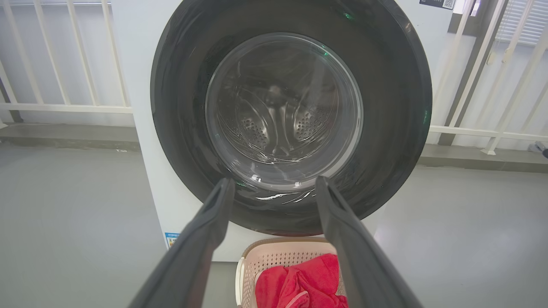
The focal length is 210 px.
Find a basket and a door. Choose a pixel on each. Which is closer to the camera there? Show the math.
Basket: pixel (265, 261), depth: about 54.7 cm
Door: pixel (394, 107), depth: about 36.8 cm
Compare the depths: 36.8 < 54.7
Closer to the camera: door
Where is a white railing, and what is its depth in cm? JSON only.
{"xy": [64, 107], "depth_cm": 114.2}
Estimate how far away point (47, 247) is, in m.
0.625
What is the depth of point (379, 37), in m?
0.328
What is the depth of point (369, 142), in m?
0.415
